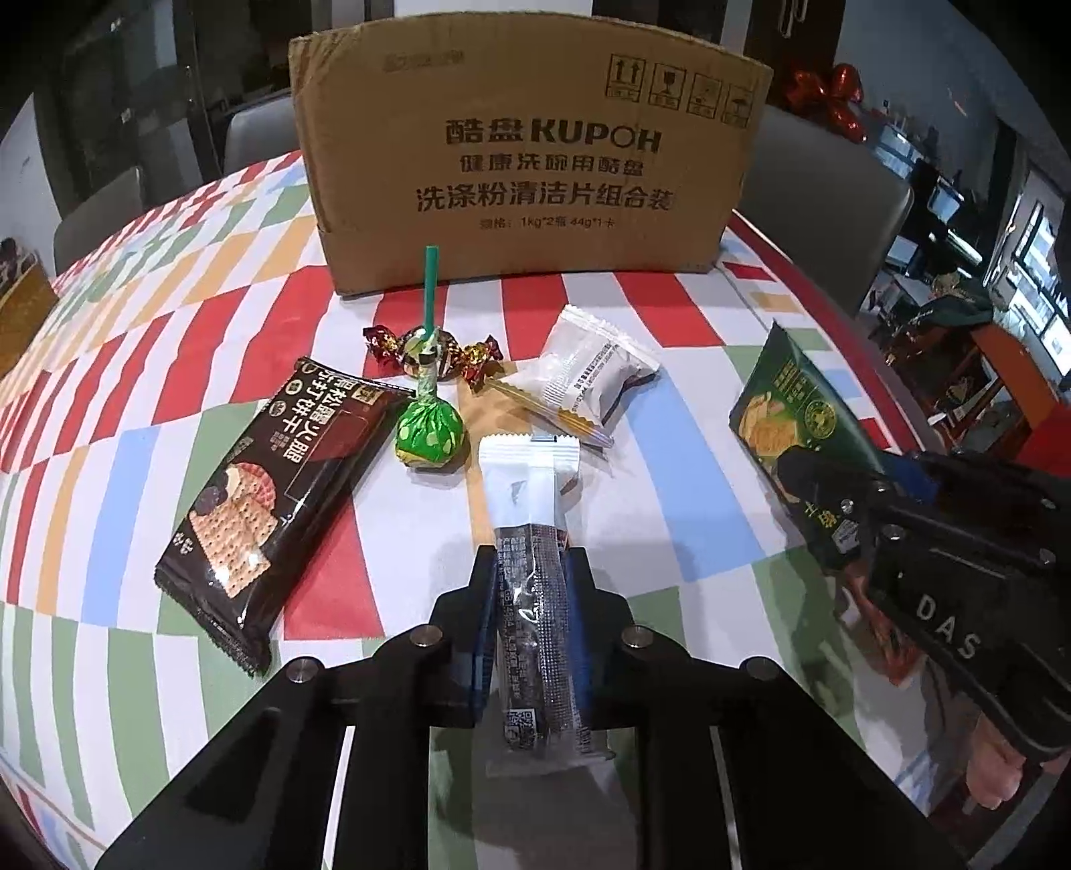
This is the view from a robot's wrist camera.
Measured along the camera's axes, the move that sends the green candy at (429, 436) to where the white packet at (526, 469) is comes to 1.3in to the right, 0.4in down and 0.2in back.
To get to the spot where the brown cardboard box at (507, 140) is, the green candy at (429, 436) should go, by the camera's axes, 0.9in to the right, 5.4in up and 0.4in forward.
